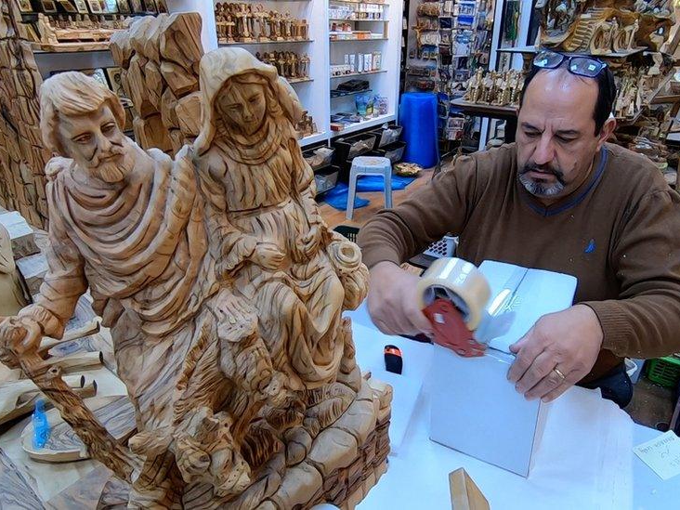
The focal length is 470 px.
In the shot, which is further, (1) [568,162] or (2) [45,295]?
(1) [568,162]

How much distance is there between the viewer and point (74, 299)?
933 mm

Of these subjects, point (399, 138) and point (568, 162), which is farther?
point (399, 138)

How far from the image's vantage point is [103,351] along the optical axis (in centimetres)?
164

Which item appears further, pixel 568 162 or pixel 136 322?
pixel 568 162

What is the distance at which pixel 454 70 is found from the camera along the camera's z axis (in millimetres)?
5918

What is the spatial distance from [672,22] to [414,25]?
11.1 feet

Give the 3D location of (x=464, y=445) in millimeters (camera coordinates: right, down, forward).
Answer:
(312, 474, 1159)

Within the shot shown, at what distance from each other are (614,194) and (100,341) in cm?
181

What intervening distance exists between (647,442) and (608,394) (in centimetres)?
39

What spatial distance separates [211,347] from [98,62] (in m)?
3.08

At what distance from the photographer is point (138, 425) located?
0.91m

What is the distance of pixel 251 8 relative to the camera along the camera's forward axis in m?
3.95

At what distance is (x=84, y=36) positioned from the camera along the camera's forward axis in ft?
9.22

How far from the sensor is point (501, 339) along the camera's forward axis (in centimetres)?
103

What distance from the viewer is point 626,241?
1.39m

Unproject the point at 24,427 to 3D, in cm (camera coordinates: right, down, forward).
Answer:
(-91, 50, 140)

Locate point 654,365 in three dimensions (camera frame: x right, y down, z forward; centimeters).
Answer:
(157, 55, 228)

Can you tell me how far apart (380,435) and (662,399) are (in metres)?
1.92

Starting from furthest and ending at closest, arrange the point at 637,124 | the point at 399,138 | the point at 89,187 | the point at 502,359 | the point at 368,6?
the point at 399,138, the point at 368,6, the point at 637,124, the point at 502,359, the point at 89,187

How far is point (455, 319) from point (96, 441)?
748mm

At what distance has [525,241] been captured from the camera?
5.16 ft

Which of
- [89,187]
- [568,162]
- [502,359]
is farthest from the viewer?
[568,162]
